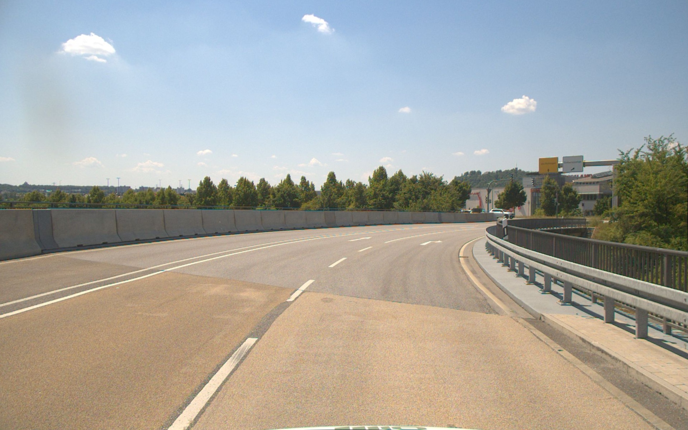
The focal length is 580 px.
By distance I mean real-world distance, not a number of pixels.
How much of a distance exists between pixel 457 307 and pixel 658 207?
5479cm

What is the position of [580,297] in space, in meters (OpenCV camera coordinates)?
(4.06, 1.44, 10.16)

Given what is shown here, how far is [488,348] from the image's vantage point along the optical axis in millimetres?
6789

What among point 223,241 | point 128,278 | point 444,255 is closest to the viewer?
point 128,278

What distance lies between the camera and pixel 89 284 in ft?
36.0

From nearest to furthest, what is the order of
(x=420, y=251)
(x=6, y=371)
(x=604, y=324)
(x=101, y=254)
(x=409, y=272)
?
(x=6, y=371) < (x=604, y=324) < (x=409, y=272) < (x=101, y=254) < (x=420, y=251)

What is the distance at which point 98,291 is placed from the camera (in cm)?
1012

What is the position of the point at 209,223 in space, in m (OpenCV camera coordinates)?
(-6.78, 0.55, 28.01)

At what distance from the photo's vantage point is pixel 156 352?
622 centimetres

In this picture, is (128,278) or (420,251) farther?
(420,251)

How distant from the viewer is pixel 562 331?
787 centimetres

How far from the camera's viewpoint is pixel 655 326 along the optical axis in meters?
7.59

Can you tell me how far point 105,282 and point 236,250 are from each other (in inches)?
343

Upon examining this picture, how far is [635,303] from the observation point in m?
6.87

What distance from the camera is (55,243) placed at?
16.9 m

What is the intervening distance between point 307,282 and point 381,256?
8.00 metres

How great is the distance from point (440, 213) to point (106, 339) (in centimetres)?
6322

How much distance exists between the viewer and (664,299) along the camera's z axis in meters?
6.37

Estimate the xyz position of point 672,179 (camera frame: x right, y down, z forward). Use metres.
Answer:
(30.84, -2.92, 55.20)

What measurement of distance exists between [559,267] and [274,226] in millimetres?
26933

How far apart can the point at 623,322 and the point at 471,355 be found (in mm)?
2767

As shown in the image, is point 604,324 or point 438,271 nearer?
point 604,324

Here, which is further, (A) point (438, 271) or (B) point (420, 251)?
(B) point (420, 251)
